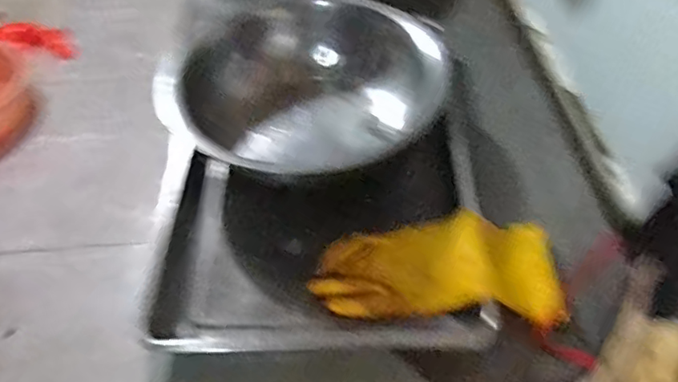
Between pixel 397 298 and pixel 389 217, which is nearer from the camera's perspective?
pixel 397 298

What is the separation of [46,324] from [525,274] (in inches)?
65.57

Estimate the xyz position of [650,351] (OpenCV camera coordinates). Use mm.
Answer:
(270, 139, 492)

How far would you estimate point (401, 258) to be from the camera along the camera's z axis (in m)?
0.670

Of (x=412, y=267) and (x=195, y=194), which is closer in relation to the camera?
(x=412, y=267)

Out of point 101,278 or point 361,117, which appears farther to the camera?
point 101,278

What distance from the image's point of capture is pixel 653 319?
0.493m

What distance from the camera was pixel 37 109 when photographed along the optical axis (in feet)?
7.566

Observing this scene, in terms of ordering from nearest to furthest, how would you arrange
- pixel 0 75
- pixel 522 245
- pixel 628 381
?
1. pixel 628 381
2. pixel 522 245
3. pixel 0 75

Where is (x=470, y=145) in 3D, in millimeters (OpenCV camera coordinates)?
(198, -68, 853)

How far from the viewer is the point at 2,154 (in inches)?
86.62

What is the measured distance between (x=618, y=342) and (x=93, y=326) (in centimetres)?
178.1

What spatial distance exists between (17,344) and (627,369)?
182.7cm

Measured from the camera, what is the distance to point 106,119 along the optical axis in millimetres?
2267

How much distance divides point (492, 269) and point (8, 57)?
2.535m

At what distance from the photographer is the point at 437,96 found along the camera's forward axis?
32.73 inches

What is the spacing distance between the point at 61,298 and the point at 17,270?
0.174 meters

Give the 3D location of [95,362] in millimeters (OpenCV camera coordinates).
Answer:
(-813, 572, 1896)

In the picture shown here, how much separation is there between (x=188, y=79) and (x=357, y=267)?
452 mm

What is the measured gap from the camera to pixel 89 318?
1885 mm

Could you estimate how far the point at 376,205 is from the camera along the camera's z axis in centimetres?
85.7

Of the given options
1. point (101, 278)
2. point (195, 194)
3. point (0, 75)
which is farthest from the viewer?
point (0, 75)

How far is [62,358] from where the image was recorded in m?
1.848
